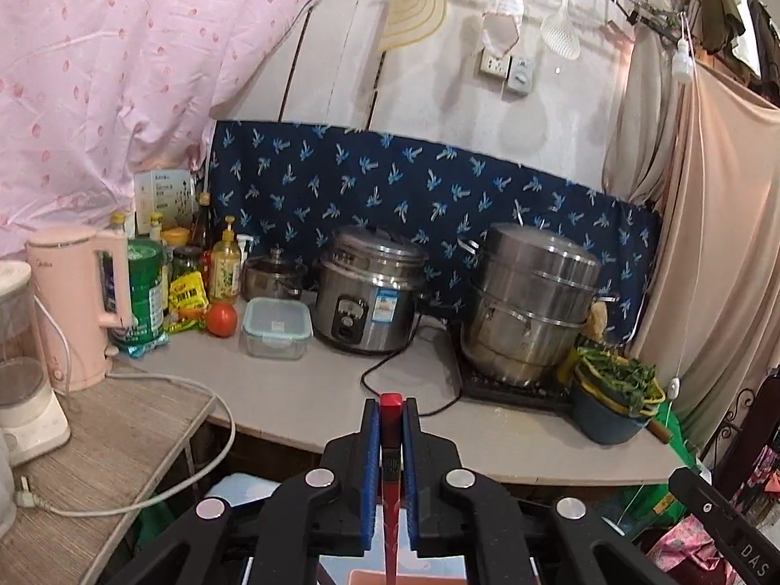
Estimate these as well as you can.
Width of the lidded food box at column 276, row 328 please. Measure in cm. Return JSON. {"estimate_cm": 15.0}
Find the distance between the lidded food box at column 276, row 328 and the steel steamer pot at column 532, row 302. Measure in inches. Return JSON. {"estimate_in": 20.5}
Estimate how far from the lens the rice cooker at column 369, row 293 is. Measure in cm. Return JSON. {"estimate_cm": 75.5}
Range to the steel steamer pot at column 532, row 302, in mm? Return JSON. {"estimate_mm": 676}
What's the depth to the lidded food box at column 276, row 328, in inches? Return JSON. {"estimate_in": 28.0}
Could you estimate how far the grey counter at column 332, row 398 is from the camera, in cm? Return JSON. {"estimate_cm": 65.0}
